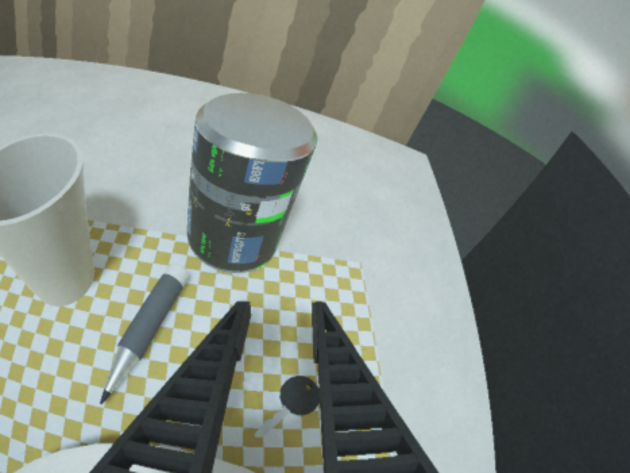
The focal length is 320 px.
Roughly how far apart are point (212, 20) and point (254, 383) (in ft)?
1.856

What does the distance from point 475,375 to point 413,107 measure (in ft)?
1.601

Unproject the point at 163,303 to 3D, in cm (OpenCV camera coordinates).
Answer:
(-9.4, 4.2, 18.1)

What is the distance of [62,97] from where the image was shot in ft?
1.001

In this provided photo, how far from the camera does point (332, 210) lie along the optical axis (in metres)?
0.318

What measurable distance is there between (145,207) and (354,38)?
444 millimetres

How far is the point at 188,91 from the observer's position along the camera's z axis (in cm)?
39.3

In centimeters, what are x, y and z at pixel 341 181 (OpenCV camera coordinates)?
(3.0, -6.2, 35.6)

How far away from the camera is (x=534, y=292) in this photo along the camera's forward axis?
44.6 cm

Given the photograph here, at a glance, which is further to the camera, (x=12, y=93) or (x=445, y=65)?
(x=445, y=65)

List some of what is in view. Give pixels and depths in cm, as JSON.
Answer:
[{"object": "can", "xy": [244, 179], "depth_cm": 16.4}, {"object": "cup", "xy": [46, 231], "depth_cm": 11.4}, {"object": "key", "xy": [293, 402], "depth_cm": 18.0}, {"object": "marker", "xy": [145, 326], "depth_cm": 16.6}]

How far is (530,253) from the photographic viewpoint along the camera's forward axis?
1.571 ft

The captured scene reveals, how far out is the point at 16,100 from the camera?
0.274 m

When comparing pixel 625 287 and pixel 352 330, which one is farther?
pixel 625 287

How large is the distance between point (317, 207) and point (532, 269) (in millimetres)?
414

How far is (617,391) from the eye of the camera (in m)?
0.238

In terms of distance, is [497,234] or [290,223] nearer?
[290,223]

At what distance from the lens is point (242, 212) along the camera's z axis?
182 millimetres
